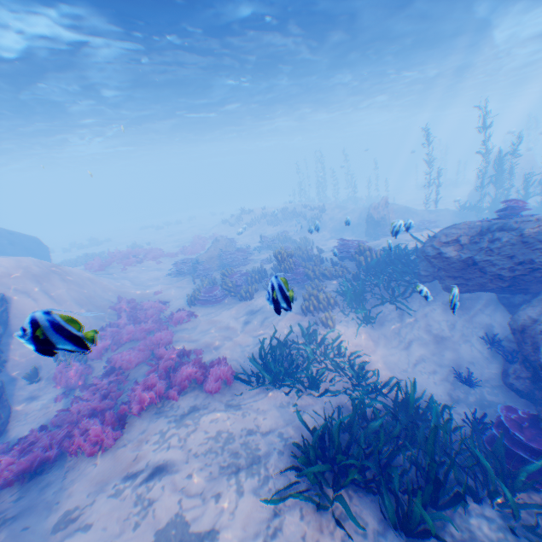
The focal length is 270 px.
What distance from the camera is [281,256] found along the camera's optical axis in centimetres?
1298

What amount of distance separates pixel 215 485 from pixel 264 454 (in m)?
1.06

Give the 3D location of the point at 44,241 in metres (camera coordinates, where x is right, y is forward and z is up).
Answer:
(-41.06, 49.48, 5.40)

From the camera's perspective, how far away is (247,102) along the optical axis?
27.2 m

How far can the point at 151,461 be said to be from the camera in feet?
18.4

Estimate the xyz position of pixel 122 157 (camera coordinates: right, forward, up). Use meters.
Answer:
(-28.73, 52.73, 21.93)

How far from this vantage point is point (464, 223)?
849cm

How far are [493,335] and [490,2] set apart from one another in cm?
1824

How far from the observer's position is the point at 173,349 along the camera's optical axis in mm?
9473

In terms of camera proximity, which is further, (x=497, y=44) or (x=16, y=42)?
(x=497, y=44)

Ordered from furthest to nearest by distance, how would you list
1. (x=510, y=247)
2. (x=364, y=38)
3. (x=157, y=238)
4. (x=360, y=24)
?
(x=157, y=238)
(x=364, y=38)
(x=360, y=24)
(x=510, y=247)

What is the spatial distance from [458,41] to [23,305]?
98.9 feet

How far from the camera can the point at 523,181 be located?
1716 centimetres

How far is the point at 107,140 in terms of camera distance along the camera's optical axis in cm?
3519

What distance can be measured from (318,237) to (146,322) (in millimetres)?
15993

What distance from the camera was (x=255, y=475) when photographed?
17.1ft

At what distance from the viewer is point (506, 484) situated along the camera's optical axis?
505 cm

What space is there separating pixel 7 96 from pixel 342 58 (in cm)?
2240

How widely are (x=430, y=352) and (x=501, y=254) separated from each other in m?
3.41

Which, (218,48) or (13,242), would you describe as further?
(13,242)

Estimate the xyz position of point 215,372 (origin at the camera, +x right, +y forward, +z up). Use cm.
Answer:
(-158, 778, -290)

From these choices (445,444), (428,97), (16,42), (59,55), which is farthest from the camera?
(428,97)

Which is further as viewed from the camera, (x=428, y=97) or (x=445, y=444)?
(x=428, y=97)
